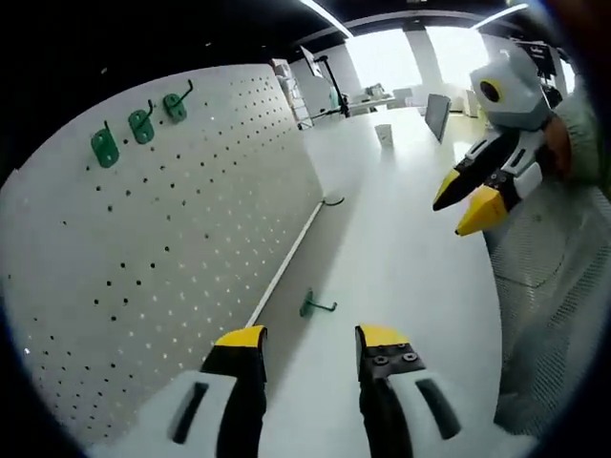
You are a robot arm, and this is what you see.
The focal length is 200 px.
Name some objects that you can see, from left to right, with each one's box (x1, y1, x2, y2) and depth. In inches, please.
- green pegboard hook: [163, 79, 194, 123], 6.6 in
- green pegboard hook: [300, 288, 337, 318], 11.0 in
- white paper cup: [375, 124, 393, 147], 26.5 in
- gray chair: [388, 88, 413, 110], 94.7 in
- gray chair: [425, 94, 451, 142], 25.4 in

